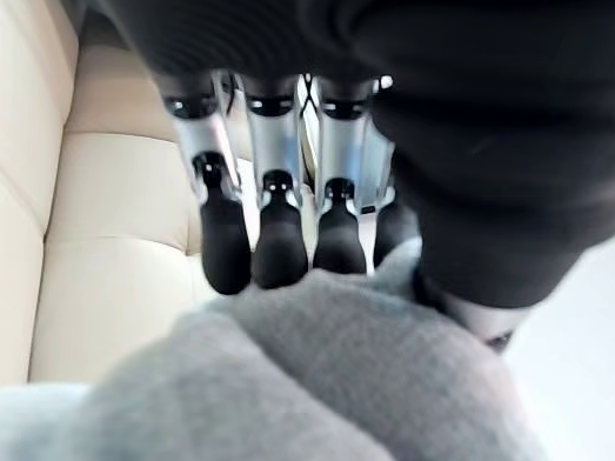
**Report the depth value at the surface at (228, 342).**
Judging by eye, the surface at (228, 342) is 66 millimetres from the camera.

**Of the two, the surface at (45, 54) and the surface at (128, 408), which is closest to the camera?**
Of the surface at (45, 54) and the surface at (128, 408), the lower depth value goes to the surface at (128, 408).

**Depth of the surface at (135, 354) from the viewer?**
The distance between the lens and the surface at (135, 354) is 77 millimetres.

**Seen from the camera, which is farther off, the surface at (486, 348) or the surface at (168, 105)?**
When the surface at (486, 348) and the surface at (168, 105) are compared by camera distance, the farther is the surface at (168, 105).

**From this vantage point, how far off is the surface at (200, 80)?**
In camera coordinates, the surface at (200, 80) has a depth of 97 millimetres.

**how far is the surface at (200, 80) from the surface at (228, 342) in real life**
A straight line from the surface at (228, 342) to the surface at (200, 80) would be 68 millimetres long.

